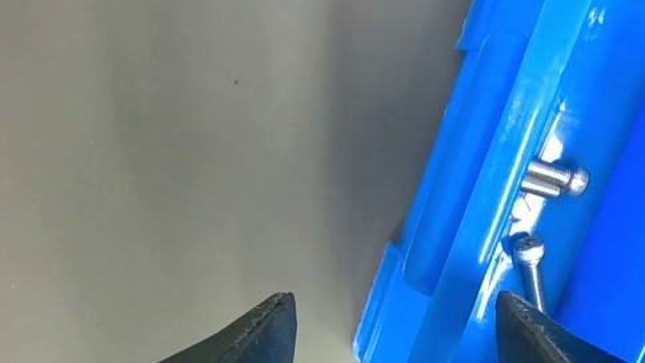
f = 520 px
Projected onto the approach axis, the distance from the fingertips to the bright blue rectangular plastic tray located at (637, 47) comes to 115 mm.
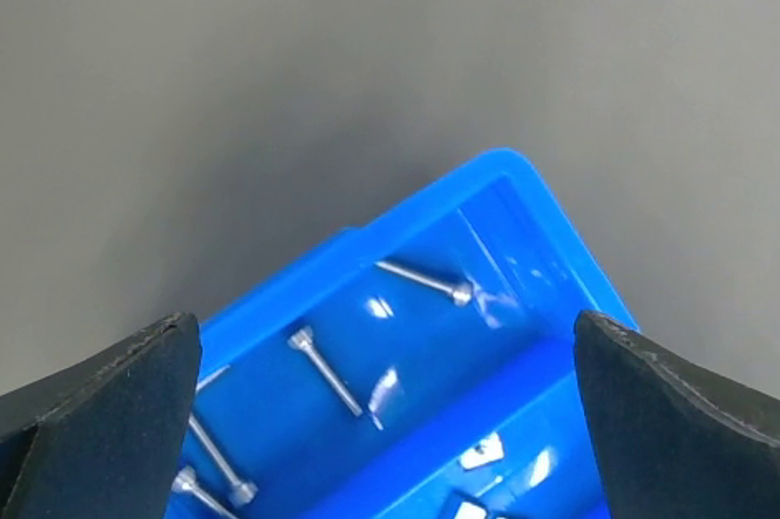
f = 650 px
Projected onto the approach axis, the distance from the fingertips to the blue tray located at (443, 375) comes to 66 mm.
